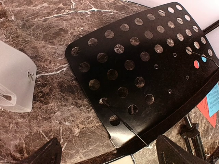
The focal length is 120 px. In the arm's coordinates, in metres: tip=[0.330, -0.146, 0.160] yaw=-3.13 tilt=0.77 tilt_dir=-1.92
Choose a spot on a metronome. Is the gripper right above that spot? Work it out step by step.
Metronome: at (15, 85)
Spot straight below the gripper: (85, 129)
Error right in the picture ≈ -0.125 m
Error up in the picture ≈ 0.064 m
Picture right, in the arm's axes = (cos(yaw), sin(yaw)) = (cos(-3.13), sin(-3.13)) = (-1.000, -0.012)
Picture up, in the arm's axes = (-sin(yaw), cos(yaw)) = (0.012, -1.000)
Move = error right × picture right + error up × picture up = -0.125 × (-1.000, -0.012) + 0.064 × (0.012, -1.000) = (0.126, -0.062) m
Goal = tip + move = (0.330, -0.146) + (0.126, -0.062) = (0.456, -0.208) m
Distance to move = √(0.126² + (-0.062)²) = 0.140 m
Lined up (within 0.02 m)? 0.140 ≥ 0.02, so no
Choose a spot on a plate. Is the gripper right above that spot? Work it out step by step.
Plate: at (137, 68)
Spot straight below the gripper: (85, 129)
Error right in the picture ≈ 0.098 m
Error up in the picture ≈ 0.125 m
Picture right, in the arm's axes = (cos(yaw), sin(yaw)) = (cos(-3.13), sin(-3.13)) = (-1.000, -0.012)
Picture up, in the arm's axes = (-sin(yaw), cos(yaw)) = (0.012, -1.000)
Move = error right × picture right + error up × picture up = 0.098 × (-1.000, -0.012) + 0.125 × (0.012, -1.000) = (-0.097, -0.126) m
Goal = tip + move = (0.330, -0.146) + (-0.097, -0.126) = (0.233, -0.272) m
Distance to move = √((-0.097)² + (-0.126)²) = 0.159 m
Lined up (within 0.02 m)? 0.159 ≥ 0.02, so no
